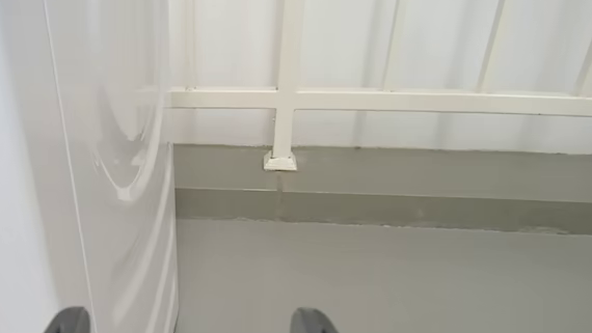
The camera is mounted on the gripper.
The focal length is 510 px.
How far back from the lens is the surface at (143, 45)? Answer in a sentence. Along the camera's viewing axis, the surface at (143, 45) is 47.2 cm out.
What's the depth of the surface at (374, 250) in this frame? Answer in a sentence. Measured from the camera, the surface at (374, 250) is 104.8 cm away.
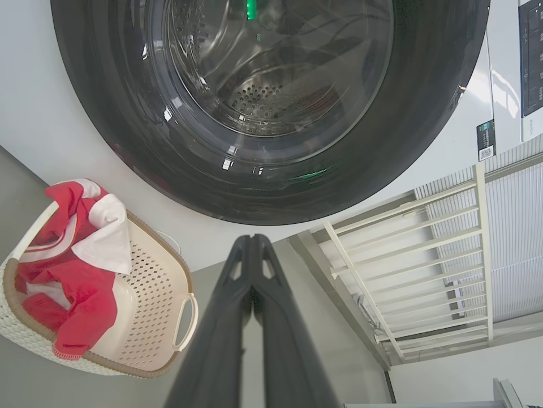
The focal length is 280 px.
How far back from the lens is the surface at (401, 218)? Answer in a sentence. Along the camera's viewing axis, the surface at (401, 218) is 149.3 cm out.
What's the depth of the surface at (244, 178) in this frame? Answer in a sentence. Measured from the camera, the surface at (244, 178) is 43.8 cm away.
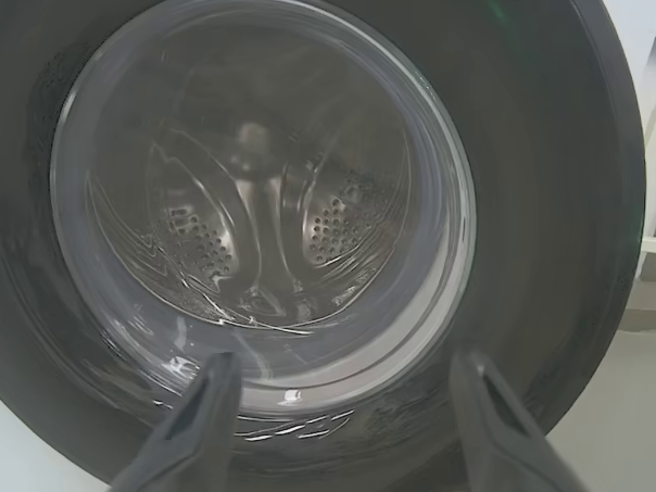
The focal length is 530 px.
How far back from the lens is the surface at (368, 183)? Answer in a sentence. Along the camera's viewing axis, the surface at (368, 183) is 45.7 cm out.
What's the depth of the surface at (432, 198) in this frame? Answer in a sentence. Measured from the camera, the surface at (432, 198) is 42.8 cm away.
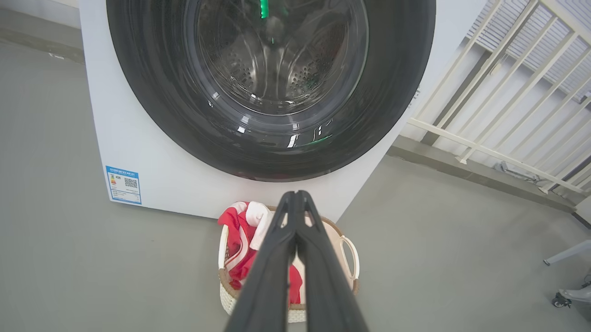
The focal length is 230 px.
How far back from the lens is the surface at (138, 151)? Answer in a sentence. Along the camera's viewing axis, the surface at (138, 151) is 48.1 cm out.
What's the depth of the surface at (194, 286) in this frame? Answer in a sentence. Measured from the camera, the surface at (194, 286) is 47.4 cm away.
